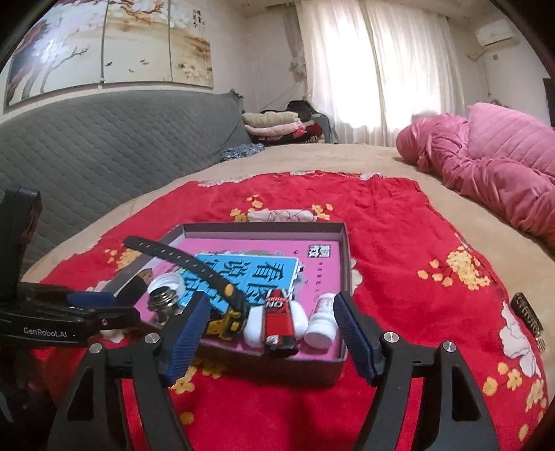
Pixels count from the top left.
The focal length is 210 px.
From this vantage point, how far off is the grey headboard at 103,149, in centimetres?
62.5 centimetres
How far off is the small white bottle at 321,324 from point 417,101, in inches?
119.1 inches
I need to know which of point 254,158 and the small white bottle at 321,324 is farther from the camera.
point 254,158
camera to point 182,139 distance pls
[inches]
42.4 inches
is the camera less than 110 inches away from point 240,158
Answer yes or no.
yes
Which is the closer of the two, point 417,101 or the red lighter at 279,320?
the red lighter at 279,320
